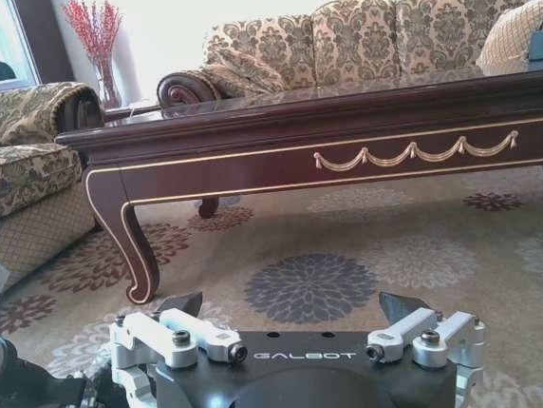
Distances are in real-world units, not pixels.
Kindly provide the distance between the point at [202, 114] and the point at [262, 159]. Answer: The estimated distance from the point at [262, 159] to the point at [202, 114] is 0.172m.
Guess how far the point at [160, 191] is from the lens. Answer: From the lens, the point at [160, 191] is about 0.958m away.
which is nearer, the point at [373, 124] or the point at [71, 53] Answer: Of the point at [373, 124] and the point at [71, 53], the shallower in depth is the point at [373, 124].
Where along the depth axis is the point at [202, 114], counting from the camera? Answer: Looking through the camera, the point at [202, 114] is about 0.862m away.
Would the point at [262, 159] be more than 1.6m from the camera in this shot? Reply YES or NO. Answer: NO
